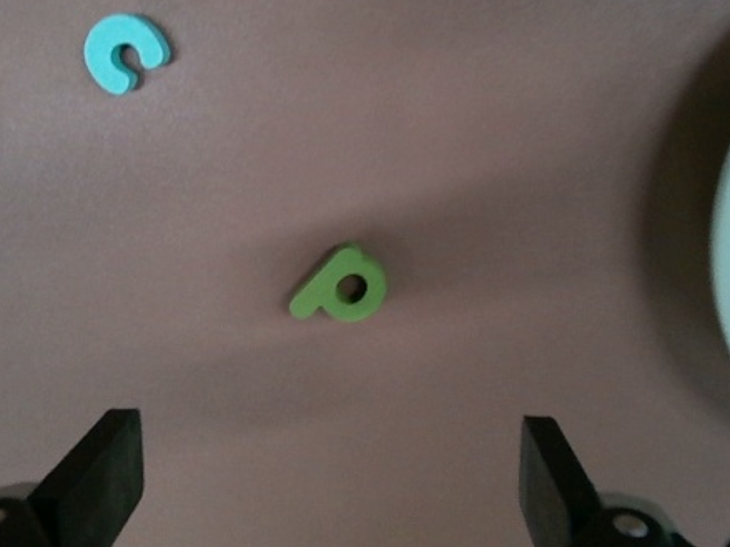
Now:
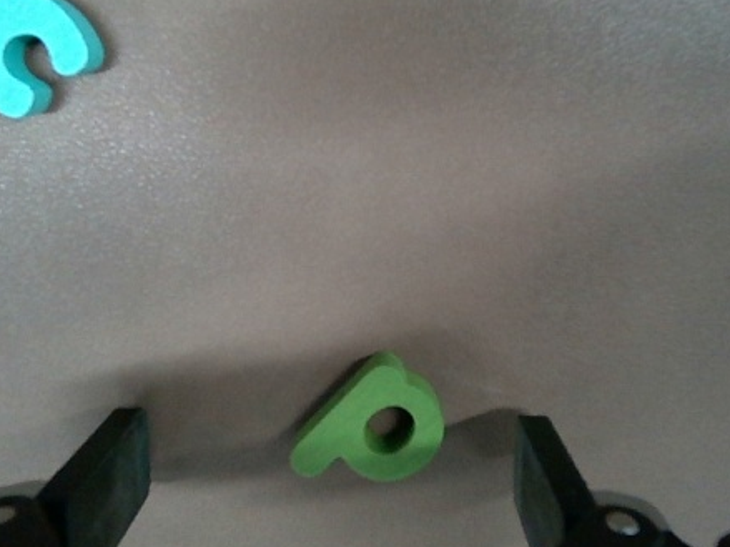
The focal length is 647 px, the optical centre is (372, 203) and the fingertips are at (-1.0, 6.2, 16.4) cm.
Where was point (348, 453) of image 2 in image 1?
[326, 304]
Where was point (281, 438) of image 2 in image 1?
[283, 295]
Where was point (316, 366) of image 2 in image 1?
[305, 250]
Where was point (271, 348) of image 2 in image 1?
[277, 239]
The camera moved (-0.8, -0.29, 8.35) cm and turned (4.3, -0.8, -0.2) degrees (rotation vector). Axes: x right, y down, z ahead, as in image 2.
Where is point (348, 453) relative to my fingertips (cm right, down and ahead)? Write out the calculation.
Match in image 1: (326, 304)
Lens distortion: small
Without the rotation = (326, 304) rotated by (-4.3, 0.8, 0.2) degrees = (334, 354)
Disparity in y = 354 - 453 = -99 px
Pixels from centre = 354 - 203 = 151 px
Depth = (focal length × move down - pixels from centre × move ahead) / disparity = (647 × (-0.29) - 151 × 8.35) / (-99) = (-187.63 - 1260.85) / (-99) = -1448.48 / (-99) = 14.6 cm
Right of the camera = (x - centre x) × depth / focal length = (348 - 372) × 14.6 / 647 = -0.5 cm
Down from the camera = (y - centre y) × depth / focal length = (453 - 203) × 14.6 / 647 = 5.6 cm
Offset = (right, down, depth) - fingertips = (-0.5, 5.6, 14.6) - (-1.0, 6.2, 16.4) = (0.5, -0.6, -1.8) cm
Between the fingers? yes
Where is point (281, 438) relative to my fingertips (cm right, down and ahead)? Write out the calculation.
Match in image 1: (283, 295)
Lens distortion: small
Without the rotation = (283, 295) rotated by (-4.3, 0.8, 0.2) degrees = (291, 345)
Disparity in y = 345 - 438 = -93 px
Pixels from centre = 345 - 203 = 142 px
Depth = (focal length × move down - pixels from centre × move ahead) / disparity = (647 × (-0.29) - 142 × 8.35) / (-93) = (-187.63 - 1185.7) / (-93) = -1373.33 / (-93) = 14.8 cm
Right of the camera = (x - centre x) × depth / focal length = (281 - 372) × 14.8 / 647 = -2.1 cm
Down from the camera = (y - centre y) × depth / focal length = (438 - 203) × 14.8 / 647 = 5.4 cm
Offset = (right, down, depth) - fingertips = (-2.1, 5.4, 14.8) - (-1.0, 6.2, 16.4) = (-1.1, -0.8, -1.6) cm
Between the fingers? yes
